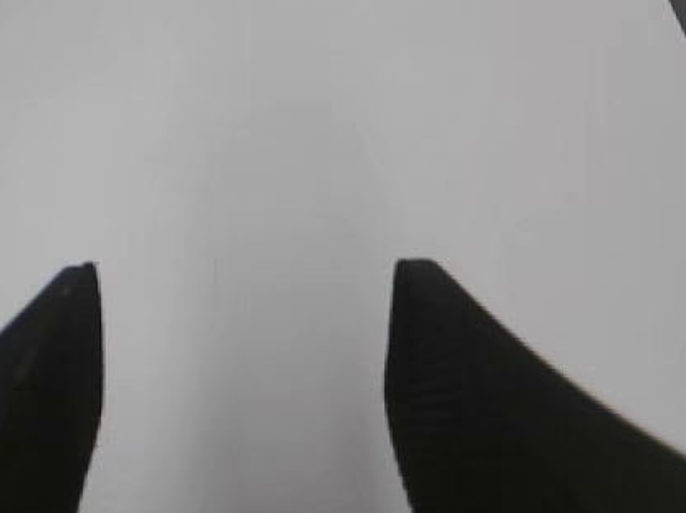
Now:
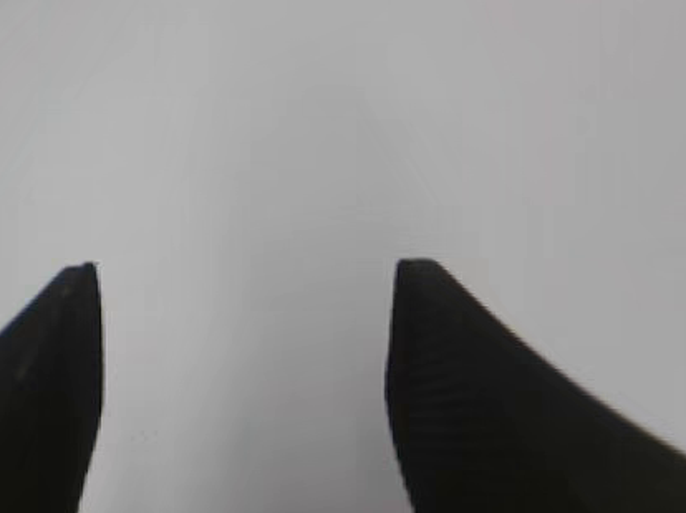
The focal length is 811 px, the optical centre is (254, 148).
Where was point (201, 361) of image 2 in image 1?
[173, 369]
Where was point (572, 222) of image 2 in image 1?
[533, 220]
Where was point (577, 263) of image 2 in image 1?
[539, 260]
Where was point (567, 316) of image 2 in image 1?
[531, 312]
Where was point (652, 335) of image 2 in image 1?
[612, 327]
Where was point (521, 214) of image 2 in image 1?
[483, 213]
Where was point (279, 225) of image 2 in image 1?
[247, 231]
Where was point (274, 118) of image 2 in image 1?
[239, 125]
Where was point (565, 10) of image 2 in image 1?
[520, 14]
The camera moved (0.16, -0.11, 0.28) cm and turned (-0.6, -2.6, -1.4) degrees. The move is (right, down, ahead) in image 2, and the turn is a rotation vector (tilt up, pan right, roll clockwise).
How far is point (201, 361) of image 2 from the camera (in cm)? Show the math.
Match in image 1: (173, 369)
Lens distortion: small
Without the rotation = (173, 369) rotated by (0.6, 2.6, 1.4) degrees = (205, 358)
Shift in x = 205 − 201 = 4 px, too small to triangulate
Estimated depth ≈ 34.7 cm
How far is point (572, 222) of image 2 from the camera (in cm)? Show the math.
Match in image 1: (533, 220)
Lens distortion: small
Without the rotation = (533, 220) rotated by (0.6, 2.6, 1.4) degrees = (573, 220)
Shift in y = 220 − 222 = -2 px, too small to triangulate
Estimated depth ≈ 38.3 cm
